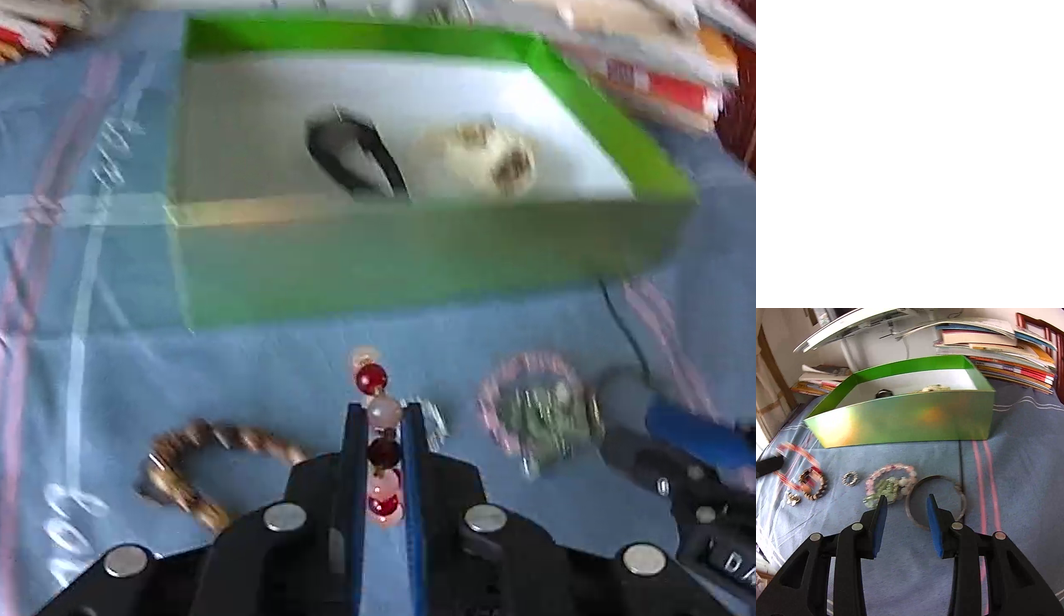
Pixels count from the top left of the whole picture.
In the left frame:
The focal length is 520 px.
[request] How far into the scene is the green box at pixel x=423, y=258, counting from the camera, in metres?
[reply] 0.226 m
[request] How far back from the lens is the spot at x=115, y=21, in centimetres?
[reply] 44.0 cm
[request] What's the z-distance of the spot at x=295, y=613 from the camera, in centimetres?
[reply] 6.6 cm
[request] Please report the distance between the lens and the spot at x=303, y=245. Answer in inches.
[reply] 7.8 in
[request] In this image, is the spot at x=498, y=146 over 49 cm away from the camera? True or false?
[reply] false
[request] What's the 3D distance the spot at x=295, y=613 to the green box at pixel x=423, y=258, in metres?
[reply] 0.176 m
